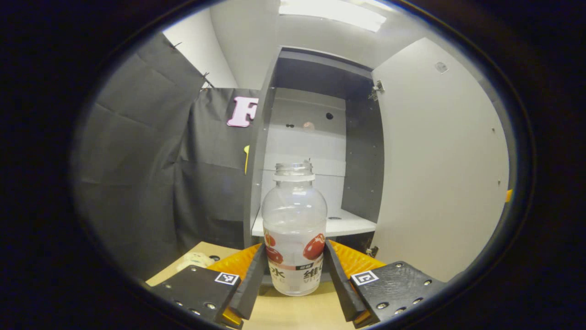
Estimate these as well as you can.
1. Between the surface at (366, 94) and the surface at (234, 129), which is at greater depth?
the surface at (234, 129)
2. What depth would a depth sensor at the camera report for the surface at (286, 269)? Round it.
10 cm
3. Guess how far the surface at (391, 214) is from the lens. Round it.
31 cm
4. Depth estimate for the surface at (235, 115), please. Round it.
112 cm
5. Who's closer to the camera, the surface at (290, 192) or the surface at (389, 205)?
the surface at (290, 192)
6. Work out how far the surface at (366, 94) is from the surface at (235, 115). Round it.
103 cm
